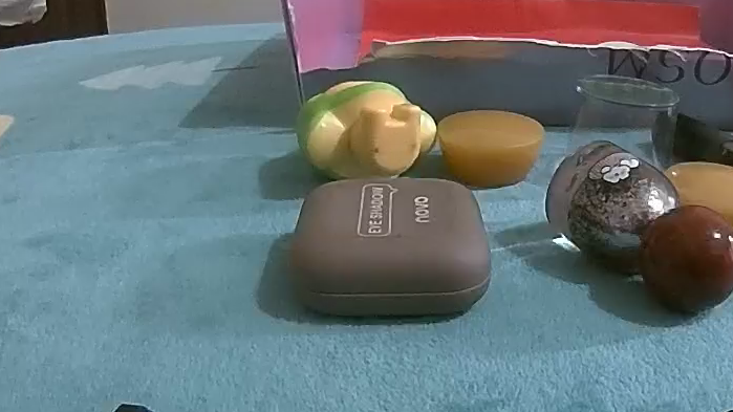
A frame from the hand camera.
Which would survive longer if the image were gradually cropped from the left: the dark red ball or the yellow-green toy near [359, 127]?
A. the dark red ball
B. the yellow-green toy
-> A
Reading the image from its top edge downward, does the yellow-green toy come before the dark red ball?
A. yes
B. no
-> A
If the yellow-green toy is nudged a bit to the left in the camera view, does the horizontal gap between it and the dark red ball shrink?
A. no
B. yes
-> A
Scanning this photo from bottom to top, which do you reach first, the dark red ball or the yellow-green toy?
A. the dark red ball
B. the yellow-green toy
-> A
